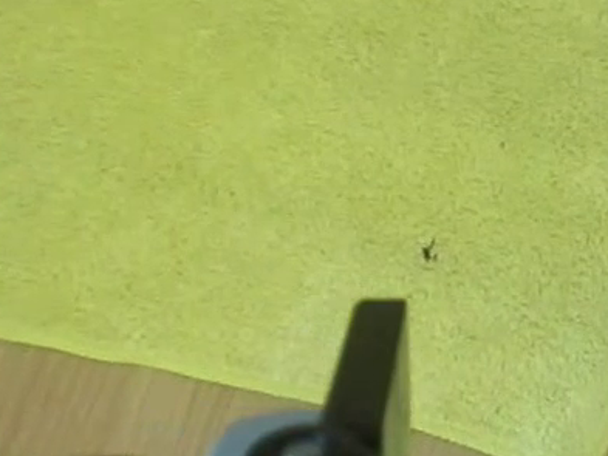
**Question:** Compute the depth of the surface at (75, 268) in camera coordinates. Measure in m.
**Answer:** Looks like 0.373 m.

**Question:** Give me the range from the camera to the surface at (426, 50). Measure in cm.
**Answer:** The depth is 35.5 cm.

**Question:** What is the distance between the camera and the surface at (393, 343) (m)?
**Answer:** Around 0.138 m.

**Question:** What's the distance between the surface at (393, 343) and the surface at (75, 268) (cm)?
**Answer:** approx 24.8 cm

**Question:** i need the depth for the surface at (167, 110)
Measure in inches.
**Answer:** Roughly 14.4 in from the viewpoint.

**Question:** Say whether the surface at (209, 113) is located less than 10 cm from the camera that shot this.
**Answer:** No

